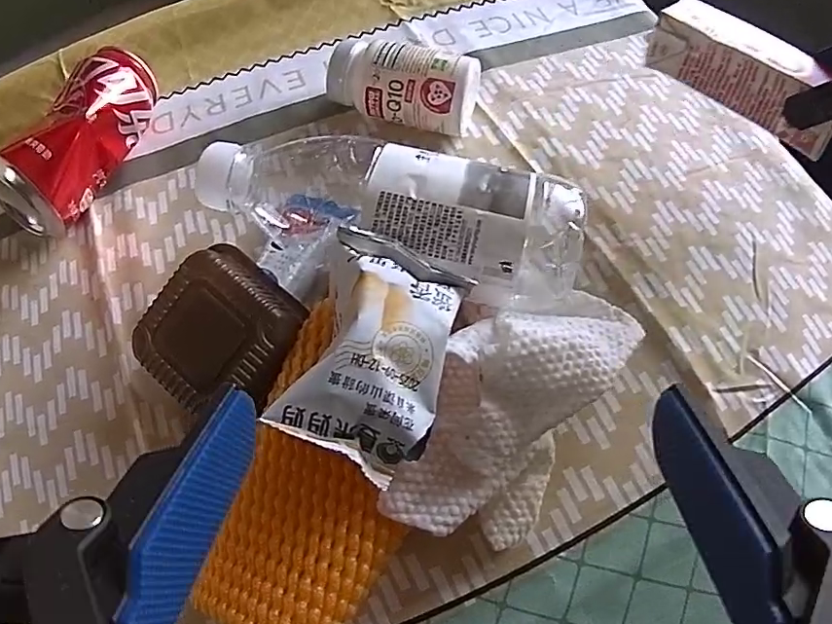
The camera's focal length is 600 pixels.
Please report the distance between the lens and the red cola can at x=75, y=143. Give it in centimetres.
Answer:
27 cm
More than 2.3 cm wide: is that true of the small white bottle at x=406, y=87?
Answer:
yes
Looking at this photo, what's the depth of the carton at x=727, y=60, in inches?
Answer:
11 in
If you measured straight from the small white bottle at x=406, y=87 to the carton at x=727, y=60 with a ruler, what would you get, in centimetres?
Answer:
17 cm
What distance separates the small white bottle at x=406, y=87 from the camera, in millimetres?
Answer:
313 mm
